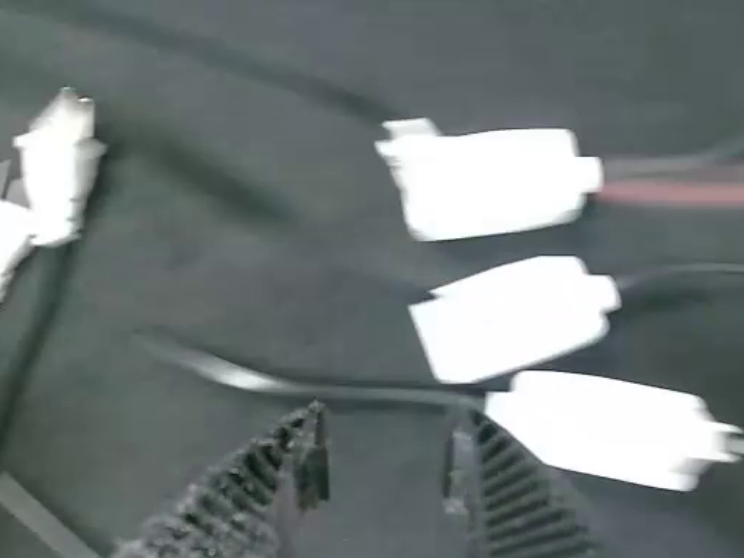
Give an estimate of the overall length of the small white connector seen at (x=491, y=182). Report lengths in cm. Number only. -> 7.0
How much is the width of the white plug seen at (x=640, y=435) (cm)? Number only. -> 3.0
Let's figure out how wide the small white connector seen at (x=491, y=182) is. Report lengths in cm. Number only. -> 3.4
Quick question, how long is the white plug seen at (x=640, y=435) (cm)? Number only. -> 7.7
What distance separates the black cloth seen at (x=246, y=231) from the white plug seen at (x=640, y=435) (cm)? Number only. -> 14.8
